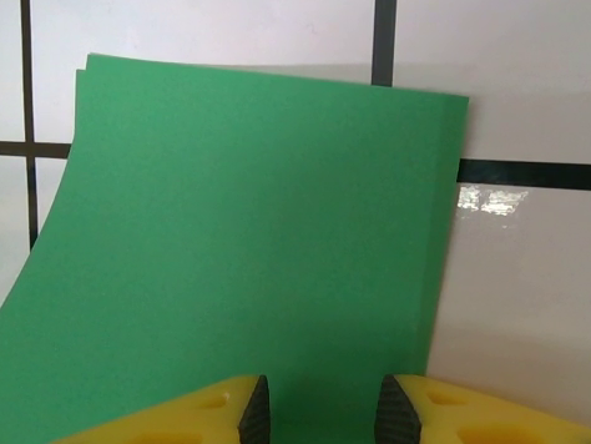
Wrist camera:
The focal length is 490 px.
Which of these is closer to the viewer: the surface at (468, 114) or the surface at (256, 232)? surface at (468, 114)
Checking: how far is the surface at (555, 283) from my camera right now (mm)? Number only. 76
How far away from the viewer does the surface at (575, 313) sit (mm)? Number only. 75
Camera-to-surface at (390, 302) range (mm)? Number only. 87
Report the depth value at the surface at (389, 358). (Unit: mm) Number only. 89
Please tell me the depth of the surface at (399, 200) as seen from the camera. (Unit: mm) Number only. 85
